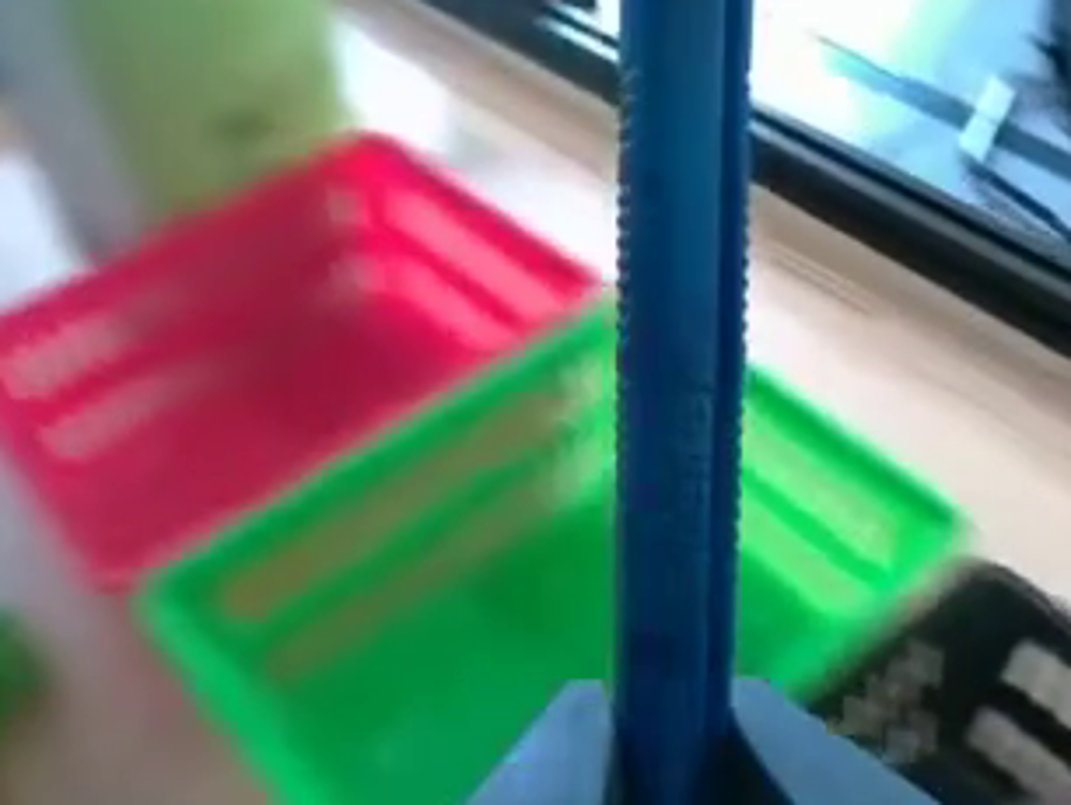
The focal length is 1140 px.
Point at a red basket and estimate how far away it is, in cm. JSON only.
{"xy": [169, 386], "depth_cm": 35.1}
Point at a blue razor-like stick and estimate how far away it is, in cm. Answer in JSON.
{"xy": [680, 257], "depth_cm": 8.3}
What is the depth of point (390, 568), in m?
0.289
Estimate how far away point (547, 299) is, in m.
0.324
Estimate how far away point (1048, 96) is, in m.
1.852
